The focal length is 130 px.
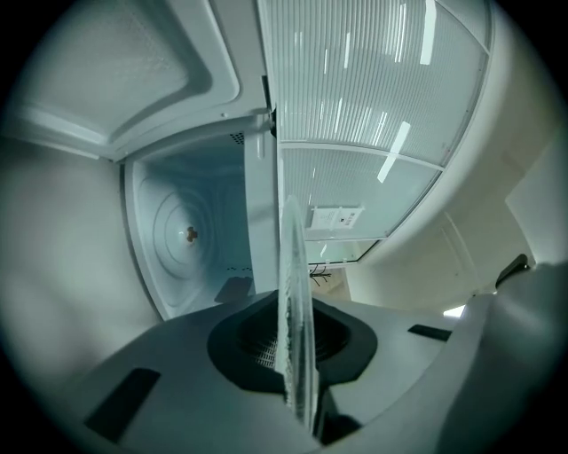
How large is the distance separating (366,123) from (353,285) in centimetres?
234.4

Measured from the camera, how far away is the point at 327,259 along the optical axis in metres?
2.076

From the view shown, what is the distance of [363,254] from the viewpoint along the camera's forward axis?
199.1cm

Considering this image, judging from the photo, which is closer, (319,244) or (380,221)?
(380,221)

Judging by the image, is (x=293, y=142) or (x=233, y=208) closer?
(x=233, y=208)

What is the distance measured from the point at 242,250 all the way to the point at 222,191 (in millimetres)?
179

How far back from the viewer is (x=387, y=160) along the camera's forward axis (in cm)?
71.4

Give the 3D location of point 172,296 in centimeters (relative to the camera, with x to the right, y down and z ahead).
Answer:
(-20.8, 13.3, 18.5)

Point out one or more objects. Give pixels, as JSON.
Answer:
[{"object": "plate", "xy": [293, 285]}]

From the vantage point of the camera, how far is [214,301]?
23.8 centimetres

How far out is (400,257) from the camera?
2.056 meters

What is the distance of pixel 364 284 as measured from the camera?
2069 mm

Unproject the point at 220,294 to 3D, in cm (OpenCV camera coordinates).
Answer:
(-14.5, 15.7, 26.1)

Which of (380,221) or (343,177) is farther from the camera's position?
(380,221)

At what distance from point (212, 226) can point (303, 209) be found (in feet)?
2.767

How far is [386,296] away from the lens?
1.891 meters

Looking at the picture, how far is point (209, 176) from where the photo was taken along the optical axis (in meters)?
0.305

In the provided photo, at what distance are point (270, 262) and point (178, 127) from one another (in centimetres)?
16.6
